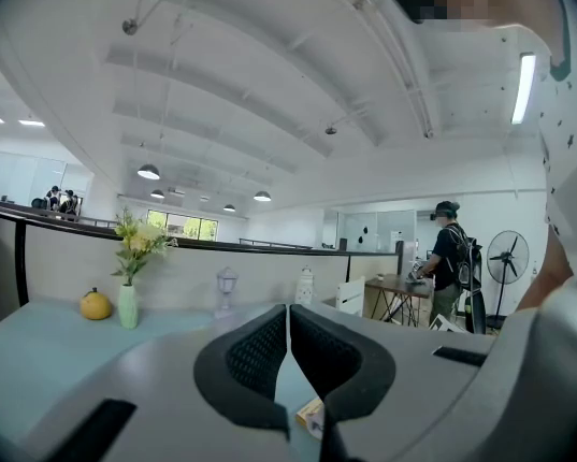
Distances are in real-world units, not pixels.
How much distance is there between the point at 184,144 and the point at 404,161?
543.6 cm

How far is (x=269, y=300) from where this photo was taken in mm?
761

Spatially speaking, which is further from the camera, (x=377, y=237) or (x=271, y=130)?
(x=377, y=237)

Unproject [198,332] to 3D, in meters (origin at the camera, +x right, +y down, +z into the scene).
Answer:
(-0.263, 0.301, 0.396)

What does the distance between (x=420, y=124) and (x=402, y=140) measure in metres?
0.800

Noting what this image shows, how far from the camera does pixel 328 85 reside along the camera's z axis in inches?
81.21

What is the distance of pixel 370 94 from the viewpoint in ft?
6.840

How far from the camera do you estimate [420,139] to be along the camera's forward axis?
2.700 m

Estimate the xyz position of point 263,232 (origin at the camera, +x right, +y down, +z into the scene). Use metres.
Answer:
(-0.860, 0.058, 5.599)

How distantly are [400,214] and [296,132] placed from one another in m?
3.668

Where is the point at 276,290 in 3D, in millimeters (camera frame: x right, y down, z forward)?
(-59, 301, 790)

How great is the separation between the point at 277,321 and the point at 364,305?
1.569 meters

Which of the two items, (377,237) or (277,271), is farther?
(377,237)

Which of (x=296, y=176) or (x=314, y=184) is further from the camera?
(x=296, y=176)

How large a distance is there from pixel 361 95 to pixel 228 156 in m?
3.717

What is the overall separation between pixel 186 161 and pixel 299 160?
335.0 centimetres

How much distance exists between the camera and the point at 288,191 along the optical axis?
5347 mm

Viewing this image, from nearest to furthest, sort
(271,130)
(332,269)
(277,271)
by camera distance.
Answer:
(277,271) < (332,269) < (271,130)

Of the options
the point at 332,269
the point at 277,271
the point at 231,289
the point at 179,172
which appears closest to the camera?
the point at 231,289

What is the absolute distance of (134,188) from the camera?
3832 millimetres

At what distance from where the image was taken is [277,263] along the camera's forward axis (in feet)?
2.618

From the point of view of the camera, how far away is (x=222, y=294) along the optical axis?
525 mm

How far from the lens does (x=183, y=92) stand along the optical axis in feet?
6.936
